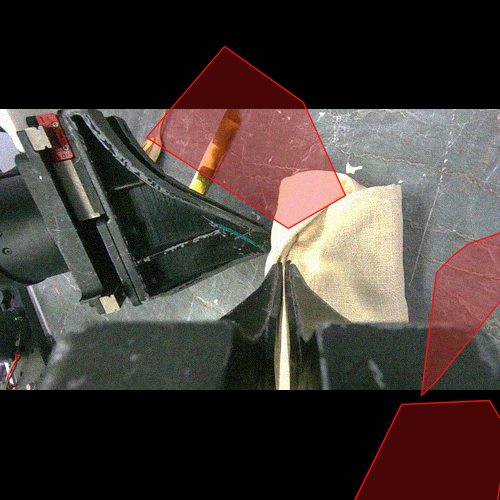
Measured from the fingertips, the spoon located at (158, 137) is 22 cm away.
